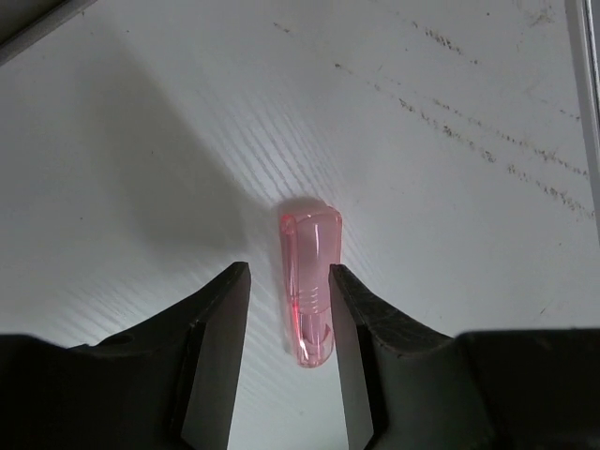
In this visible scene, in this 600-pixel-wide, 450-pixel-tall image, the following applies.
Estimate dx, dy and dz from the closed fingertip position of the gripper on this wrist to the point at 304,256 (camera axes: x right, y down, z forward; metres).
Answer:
(0.007, -0.004, 0.020)

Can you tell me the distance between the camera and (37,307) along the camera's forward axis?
13.7 cm

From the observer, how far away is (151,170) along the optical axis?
0.135 m

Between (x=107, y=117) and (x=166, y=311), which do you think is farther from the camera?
(x=107, y=117)

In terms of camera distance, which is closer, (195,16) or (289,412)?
(195,16)

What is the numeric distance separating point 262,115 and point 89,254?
85 mm

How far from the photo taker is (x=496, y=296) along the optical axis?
0.242 m

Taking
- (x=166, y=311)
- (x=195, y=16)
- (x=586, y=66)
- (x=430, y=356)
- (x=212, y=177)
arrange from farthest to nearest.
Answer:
(x=586, y=66) > (x=212, y=177) > (x=195, y=16) > (x=166, y=311) > (x=430, y=356)

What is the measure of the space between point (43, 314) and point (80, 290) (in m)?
0.016

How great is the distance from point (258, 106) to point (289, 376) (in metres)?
0.139

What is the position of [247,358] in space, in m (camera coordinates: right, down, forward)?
(-0.028, 0.064, 0.182)

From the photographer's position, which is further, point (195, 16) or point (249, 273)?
point (249, 273)

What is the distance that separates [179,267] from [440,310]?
158 mm

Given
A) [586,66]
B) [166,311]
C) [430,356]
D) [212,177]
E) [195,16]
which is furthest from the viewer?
[586,66]

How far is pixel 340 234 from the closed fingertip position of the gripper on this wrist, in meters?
0.038

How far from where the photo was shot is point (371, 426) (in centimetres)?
7.1

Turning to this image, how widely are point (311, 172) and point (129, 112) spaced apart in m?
0.074

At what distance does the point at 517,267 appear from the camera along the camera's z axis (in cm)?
24.0

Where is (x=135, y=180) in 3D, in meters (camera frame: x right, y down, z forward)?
(-0.061, -0.018, 0.134)

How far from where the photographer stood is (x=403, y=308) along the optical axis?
21.2 cm

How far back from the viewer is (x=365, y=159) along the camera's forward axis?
0.168 meters

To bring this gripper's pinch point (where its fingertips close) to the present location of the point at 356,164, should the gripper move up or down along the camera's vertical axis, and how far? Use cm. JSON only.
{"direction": "up", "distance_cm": 4.6}

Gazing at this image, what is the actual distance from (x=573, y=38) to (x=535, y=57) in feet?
0.090

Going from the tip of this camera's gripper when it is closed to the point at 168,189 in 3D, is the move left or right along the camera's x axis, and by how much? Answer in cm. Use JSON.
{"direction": "left", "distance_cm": 4.5}

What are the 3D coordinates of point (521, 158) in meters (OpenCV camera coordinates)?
(0.124, -0.040, 0.206)

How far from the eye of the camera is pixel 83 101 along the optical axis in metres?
0.120

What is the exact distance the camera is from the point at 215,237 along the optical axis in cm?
15.3
